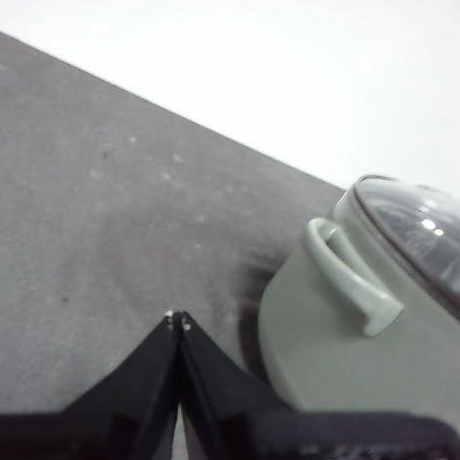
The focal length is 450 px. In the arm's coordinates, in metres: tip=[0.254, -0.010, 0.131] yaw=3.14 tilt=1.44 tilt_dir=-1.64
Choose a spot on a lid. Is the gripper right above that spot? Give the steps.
Lid: at (436, 230)
Spot straight below the gripper: below the image
Offset right in the image ≈ 0.233 m
Offset up in the image ≈ 0.225 m
Image right, in the arm's axes = (cos(yaw), sin(yaw)) = (cos(3.14), sin(3.14)) = (-1.000, 0.002)
Image up, in the arm's axes = (-sin(yaw), cos(yaw)) = (-0.002, -1.000)
Move = offset right × image right + offset up × image up = 0.233 × (-1.000, 0.002) + 0.225 × (-0.002, -1.000) = (-0.233, -0.225) m
Target = tip + move = (0.254, -0.010) + (-0.233, -0.225) = (0.021, -0.235) m
Length of the move = √((-0.233)² + (-0.225)²) = 0.324 m
Lined up (within 0.02 m)? 0.324 ≥ 0.02, so no
